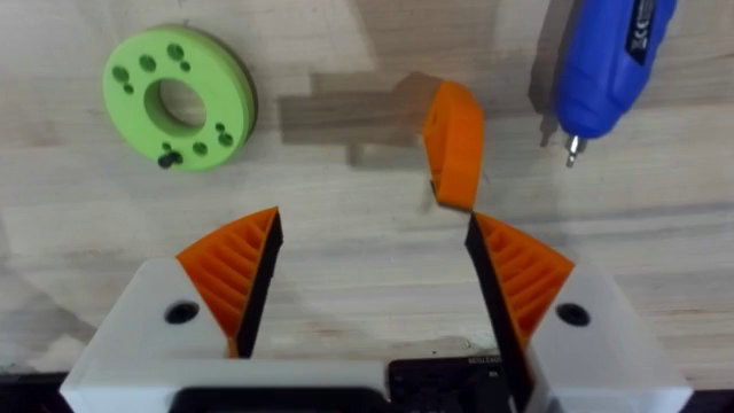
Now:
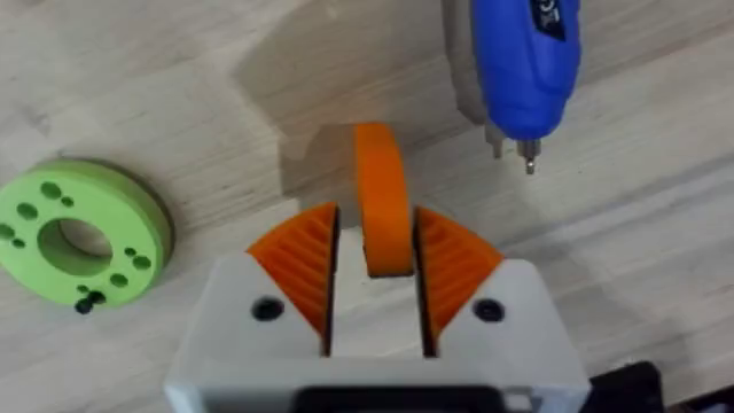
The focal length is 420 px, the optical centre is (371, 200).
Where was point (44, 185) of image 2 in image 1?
[171, 45]
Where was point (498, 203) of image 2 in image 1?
[528, 184]
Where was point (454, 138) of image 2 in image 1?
[515, 118]
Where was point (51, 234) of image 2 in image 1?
[153, 90]
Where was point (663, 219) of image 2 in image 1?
[650, 240]
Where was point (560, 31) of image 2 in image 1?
[641, 57]
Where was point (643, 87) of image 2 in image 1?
[678, 126]
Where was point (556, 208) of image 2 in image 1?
[572, 203]
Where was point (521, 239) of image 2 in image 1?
[534, 220]
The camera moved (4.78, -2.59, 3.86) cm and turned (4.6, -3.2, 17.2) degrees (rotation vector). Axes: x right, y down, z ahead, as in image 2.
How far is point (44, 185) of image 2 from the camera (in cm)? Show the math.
Same point in image 1: (171, 45)
Lens distortion: small
With the camera's turn undone = (171, 45) rotated by (-4.6, 3.2, -17.2) degrees = (172, 144)
Parallax in x = 172 - 44 = 128 px
Pixels from centre = 172 - 371 = -199 px
Depth = (focal length * move right - pixels from centre * move ahead) / parallax = (420 * 4.78 - (-199) * 3.86) / 128 = (2007.6 - (-768.14)) / 128 = 2775.74 / 128 = 21.7 cm
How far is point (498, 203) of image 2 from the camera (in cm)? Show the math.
Same point in image 1: (528, 184)
Lens distortion: small
With the camera's turn undone = (528, 184) rotated by (-4.6, 3.2, -17.2) degrees = (547, 167)
Parallax in x = 547 - 498 = 49 px
Pixels from centre = 547 - 371 = 176 px
Depth = (focal length * move right - pixels from centre * move ahead) / parallax = (420 * 4.78 - 176 * 3.86) / 49 = (2007.6 - 679.36) / 49 = 1328.24 / 49 = 27.1 cm
